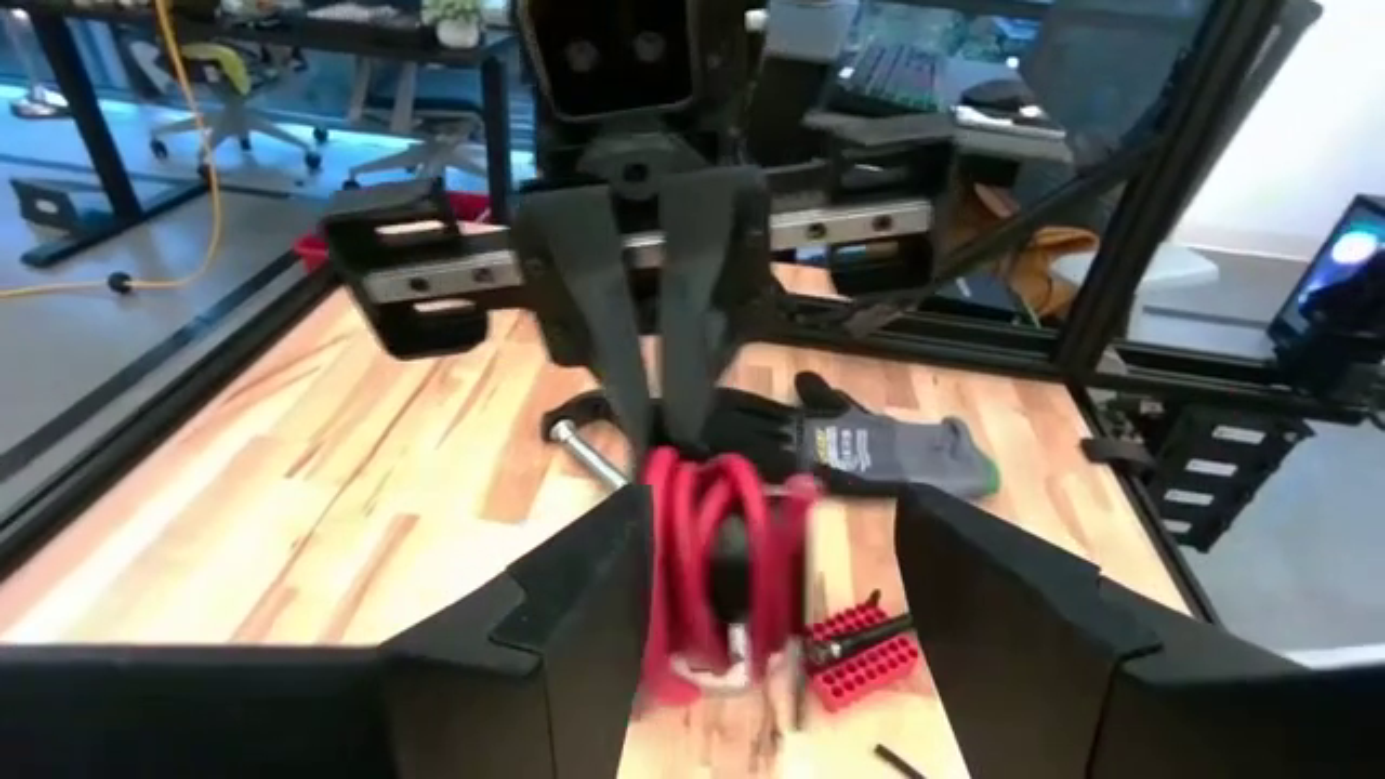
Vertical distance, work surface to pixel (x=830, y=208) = 28.0cm
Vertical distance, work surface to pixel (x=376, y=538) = 0.0cm
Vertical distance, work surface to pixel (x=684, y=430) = 25.6cm
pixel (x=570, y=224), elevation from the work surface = 27.9cm
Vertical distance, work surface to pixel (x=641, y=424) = 25.6cm
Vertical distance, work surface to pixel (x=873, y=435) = 1.7cm
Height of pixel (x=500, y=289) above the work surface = 24.7cm
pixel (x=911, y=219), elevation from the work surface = 27.9cm
